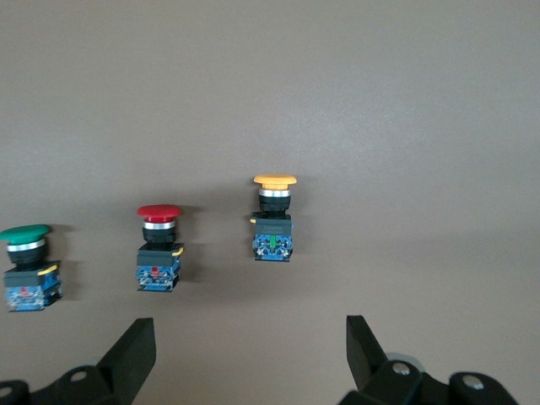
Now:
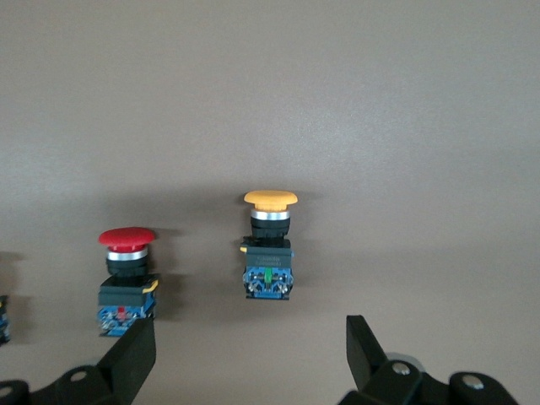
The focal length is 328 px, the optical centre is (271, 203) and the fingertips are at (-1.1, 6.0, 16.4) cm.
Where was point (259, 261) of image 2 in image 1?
[265, 230]
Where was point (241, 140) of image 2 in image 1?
[251, 133]
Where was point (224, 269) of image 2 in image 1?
[237, 239]
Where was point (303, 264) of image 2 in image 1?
[302, 234]
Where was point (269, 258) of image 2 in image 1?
[274, 227]
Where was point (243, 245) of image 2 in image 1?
[252, 217]
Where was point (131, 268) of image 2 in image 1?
[162, 236]
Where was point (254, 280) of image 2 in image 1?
[261, 246]
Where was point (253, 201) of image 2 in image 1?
[261, 181]
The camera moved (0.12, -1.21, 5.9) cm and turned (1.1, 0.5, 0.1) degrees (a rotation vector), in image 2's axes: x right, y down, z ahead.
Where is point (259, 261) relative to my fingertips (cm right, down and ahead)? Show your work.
Match in image 1: (265, 230)
Lens distortion: small
Corrected for the turn = (265, 230) rotated by (-1.1, -0.5, -0.1) degrees = (262, 236)
Parallax in y = 236 - 261 = -25 px
Pixels from centre = 236 - 203 = 33 px
Depth = (focal length * move down - pixels from centre * move ahead) / parallax = (328 * (-1.21) - 33 * 5.9) / (-25) = (-396.88 - 194.7) / (-25) = -591.58 / (-25) = 23.7 cm
Right of the camera = (x - centre x) * depth / focal length = (259 - 271) * 23.7 / 328 = -0.9 cm
Down from the camera = (y - centre y) * depth / focal length = (261 - 203) * 23.7 / 328 = 4.2 cm
From the fingertips = (right, down, depth) - fingertips = (-0.9, 4.2, 23.7) - (-1.1, 6.0, 16.4) = (0.2, -1.8, 7.3) cm
Between the fingers? no
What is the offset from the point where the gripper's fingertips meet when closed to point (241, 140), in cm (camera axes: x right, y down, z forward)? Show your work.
Match in image 1: (251, 133)
Lens distortion: small
Corrected for the turn = (251, 133) rotated by (-1.1, -0.5, -0.1) degrees = (248, 140)
Parallax in x = 248 - 241 = 7 px, too small to triangulate
Depth by eye ≈ 25.5 cm
Right of the camera = (x - centre x) * depth / focal length = (241 - 271) * 25.5 / 328 = -2.3 cm
Down from the camera = (y - centre y) * depth / focal length = (140 - 203) * 25.5 / 328 = -4.9 cm
From the fingertips = (right, down, depth) - fingertips = (-2.3, -4.9, 25.5) - (-1.1, 6.0, 16.4) = (-1.2, -10.9, 9.1) cm
Between the fingers? no
